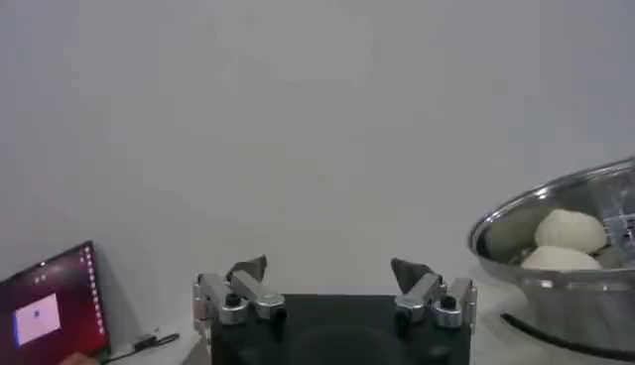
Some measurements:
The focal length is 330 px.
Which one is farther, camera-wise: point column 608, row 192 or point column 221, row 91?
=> point column 221, row 91
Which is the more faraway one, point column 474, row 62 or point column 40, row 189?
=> point column 40, row 189
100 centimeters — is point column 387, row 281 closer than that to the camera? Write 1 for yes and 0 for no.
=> 1
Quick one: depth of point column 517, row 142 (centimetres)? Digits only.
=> 60.5
